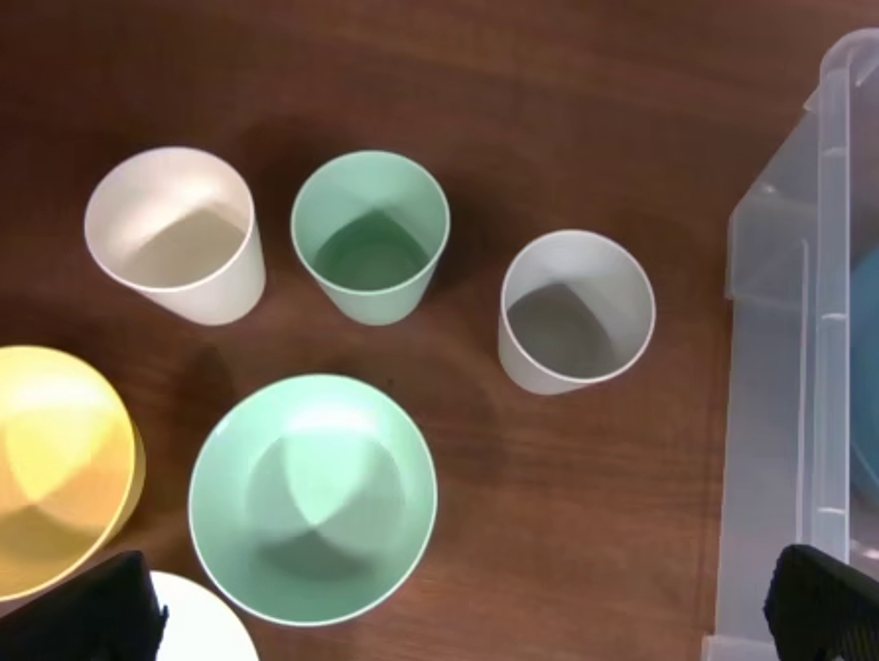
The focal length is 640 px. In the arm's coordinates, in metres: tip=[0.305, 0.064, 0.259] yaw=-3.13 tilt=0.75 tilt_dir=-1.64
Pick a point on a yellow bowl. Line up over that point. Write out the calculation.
Yellow bowl: pixel (6, 464)
Spot straight below the gripper: (427, 558)
Offset right in the picture: about -0.230 m
Offset up in the picture: about 0.045 m
Picture right, in the arm's axes = (cos(yaw), sin(yaw)) = (cos(-3.13), sin(-3.13)) = (-1.000, -0.012)
Picture up, in the arm's axes = (-sin(yaw), cos(yaw)) = (0.012, -1.000)
Move = offset right * picture right + offset up * picture up = -0.230 * (-1.000, -0.012) + 0.045 * (0.012, -1.000) = (0.231, -0.042) m
Goal = tip + move = (0.305, 0.064) + (0.231, -0.042) = (0.536, 0.022) m
Length of the move = sqrt(0.231^2 + (-0.042)^2) = 0.235 m
Lined up before the move (within 0.02 m)? 0.235 >= 0.02, so no
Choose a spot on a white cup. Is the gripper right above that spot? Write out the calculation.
White cup: pixel (576, 294)
Spot straight below the gripper: (427, 558)
Offset right in the picture: about 0.081 m
Offset up in the picture: about 0.148 m
Picture right, in the arm's axes = (cos(yaw), sin(yaw)) = (cos(-3.13), sin(-3.13)) = (-1.000, -0.012)
Picture up, in the arm's axes = (-sin(yaw), cos(yaw)) = (0.012, -1.000)
Move = offset right * picture right + offset up * picture up = 0.081 * (-1.000, -0.012) + 0.148 * (0.012, -1.000) = (-0.079, -0.149) m
Goal = tip + move = (0.305, 0.064) + (-0.079, -0.149) = (0.226, -0.085) m
Length of the move = sqrt((-0.079)^2 + (-0.149)^2) = 0.169 m
Lined up (within 0.02 m)? 0.169 >= 0.02, so no
